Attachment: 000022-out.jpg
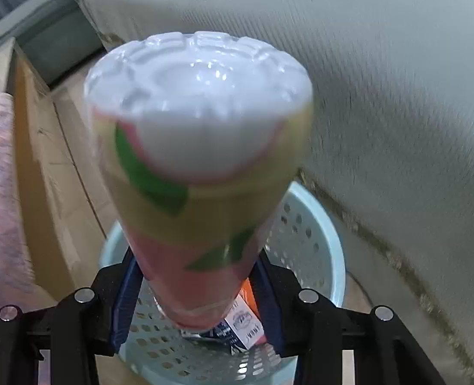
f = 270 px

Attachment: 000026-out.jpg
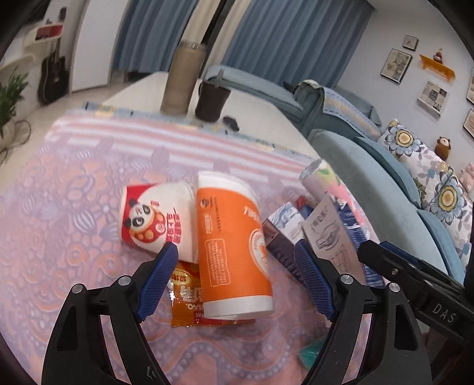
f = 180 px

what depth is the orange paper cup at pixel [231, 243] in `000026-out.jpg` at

Around 124 mm

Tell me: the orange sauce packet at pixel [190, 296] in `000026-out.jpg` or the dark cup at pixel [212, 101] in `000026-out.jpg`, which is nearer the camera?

The orange sauce packet

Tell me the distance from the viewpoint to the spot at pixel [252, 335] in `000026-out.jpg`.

Around 131 mm

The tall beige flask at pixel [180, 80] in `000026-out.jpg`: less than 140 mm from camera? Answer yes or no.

No

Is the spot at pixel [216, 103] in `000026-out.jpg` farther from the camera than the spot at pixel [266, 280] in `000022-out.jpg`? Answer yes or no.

Yes

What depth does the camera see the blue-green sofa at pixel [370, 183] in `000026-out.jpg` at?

Around 649 mm

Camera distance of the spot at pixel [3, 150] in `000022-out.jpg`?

Around 220 mm

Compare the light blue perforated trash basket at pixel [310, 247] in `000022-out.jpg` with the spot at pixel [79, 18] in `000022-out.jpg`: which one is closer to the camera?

The light blue perforated trash basket at pixel [310, 247] in `000022-out.jpg`

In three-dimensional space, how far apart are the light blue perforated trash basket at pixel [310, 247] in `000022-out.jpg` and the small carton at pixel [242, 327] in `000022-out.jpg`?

Around 149 mm

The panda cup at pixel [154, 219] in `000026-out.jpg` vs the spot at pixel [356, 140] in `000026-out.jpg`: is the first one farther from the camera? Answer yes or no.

No

